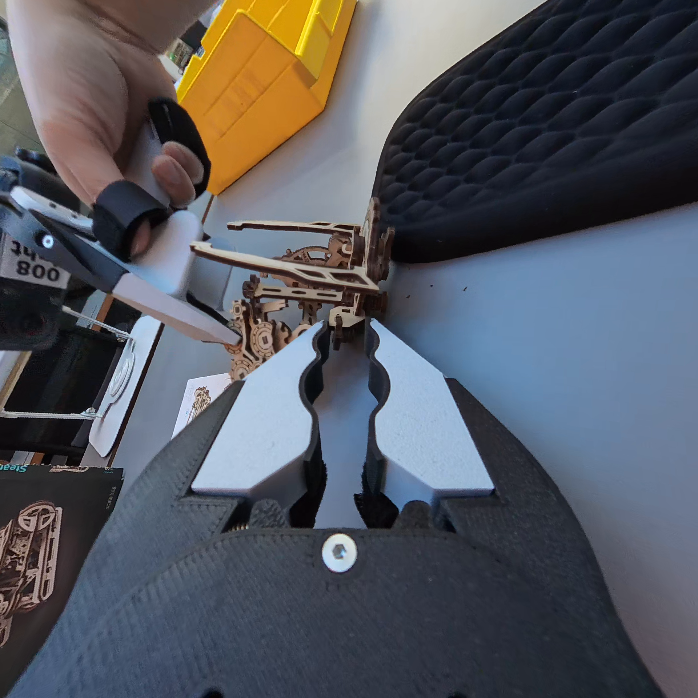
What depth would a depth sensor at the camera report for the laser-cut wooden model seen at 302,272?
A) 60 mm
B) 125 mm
B
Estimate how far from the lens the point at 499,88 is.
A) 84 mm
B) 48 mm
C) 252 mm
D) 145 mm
D
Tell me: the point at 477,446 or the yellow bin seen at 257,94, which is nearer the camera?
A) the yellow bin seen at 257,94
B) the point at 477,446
B
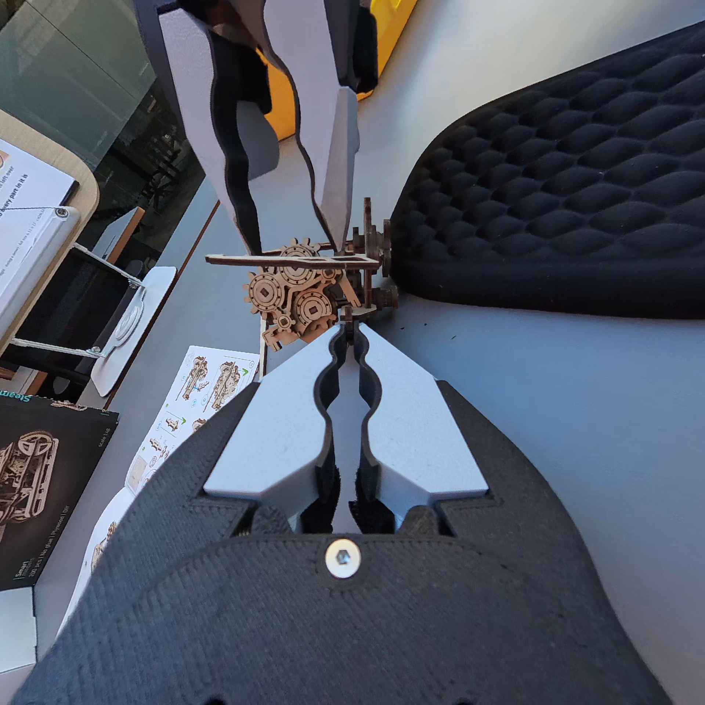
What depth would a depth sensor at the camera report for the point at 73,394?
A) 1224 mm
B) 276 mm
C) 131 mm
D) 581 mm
A
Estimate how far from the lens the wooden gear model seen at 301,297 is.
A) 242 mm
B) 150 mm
B
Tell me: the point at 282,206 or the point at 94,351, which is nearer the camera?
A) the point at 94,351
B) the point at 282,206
B
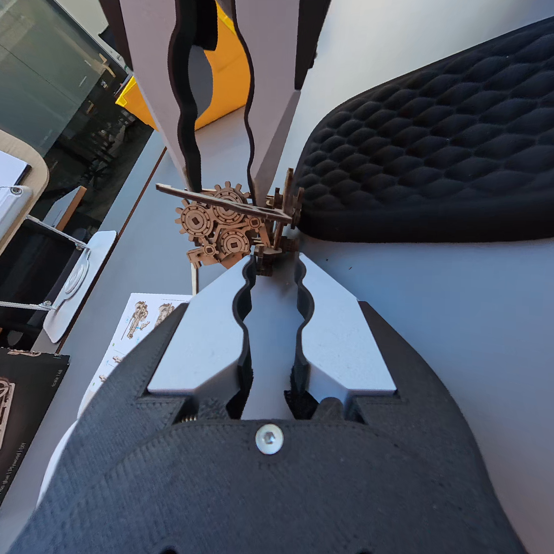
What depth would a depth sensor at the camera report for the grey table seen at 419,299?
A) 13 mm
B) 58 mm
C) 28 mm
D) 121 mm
D
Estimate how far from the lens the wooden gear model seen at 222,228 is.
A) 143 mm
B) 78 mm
A
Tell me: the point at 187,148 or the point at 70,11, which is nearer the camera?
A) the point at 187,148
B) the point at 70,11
A
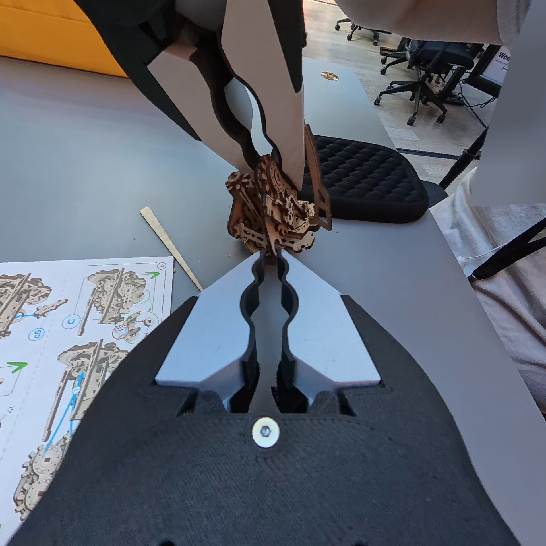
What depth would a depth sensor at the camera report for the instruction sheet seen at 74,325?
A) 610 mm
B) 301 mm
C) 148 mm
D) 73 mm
C
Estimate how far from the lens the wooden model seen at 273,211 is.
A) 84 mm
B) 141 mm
B
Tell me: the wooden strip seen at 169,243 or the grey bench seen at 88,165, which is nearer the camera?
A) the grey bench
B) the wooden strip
B
